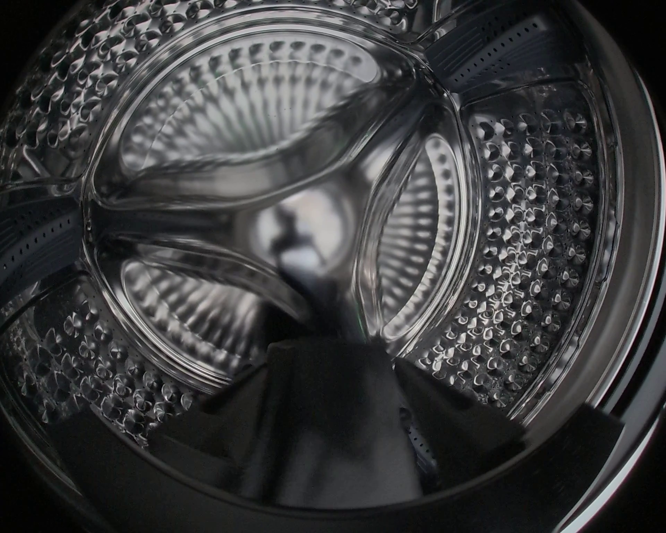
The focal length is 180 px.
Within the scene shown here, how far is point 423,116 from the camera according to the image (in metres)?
0.157

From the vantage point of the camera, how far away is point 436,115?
0.531 ft

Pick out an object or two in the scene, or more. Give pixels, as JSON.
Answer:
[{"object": "dark cloth", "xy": [333, 422]}, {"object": "shiny dimpled drum", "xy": [526, 229]}]

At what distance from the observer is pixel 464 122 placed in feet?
0.535
